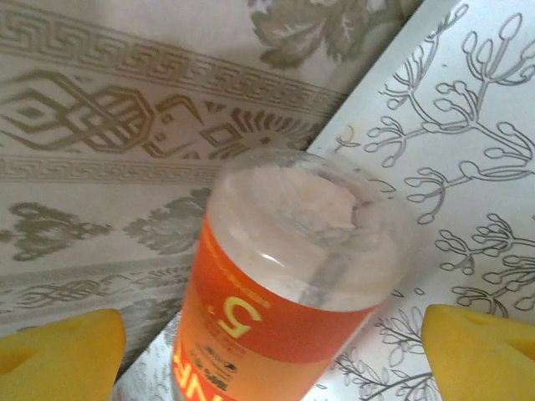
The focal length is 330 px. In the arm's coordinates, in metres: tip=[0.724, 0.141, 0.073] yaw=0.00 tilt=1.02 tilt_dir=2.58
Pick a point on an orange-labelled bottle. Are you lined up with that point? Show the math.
Orange-labelled bottle: at (283, 285)
Where the gripper would land, going straight down: (274, 324)
Error right in the picture ≈ 0.019 m
Error up in the picture ≈ 0.016 m
Picture right, in the arm's axes = (cos(yaw), sin(yaw)) = (cos(0.00), sin(0.00)) = (1.000, 0.000)
Picture up, in the arm's axes = (-sin(yaw), cos(yaw)) = (0.000, 1.000)
Move = error right × picture right + error up × picture up = 0.019 × (1.000, 0.000) + 0.016 × (0.000, 1.000) = (0.019, 0.016) m
New position = tip + move = (0.724, 0.141) + (0.019, 0.016) = (0.743, 0.157) m
Length of the move = √(0.019² + 0.016²) = 0.025 m
Lined up (within 0.02 m)? 0.025 ≥ 0.02, so no
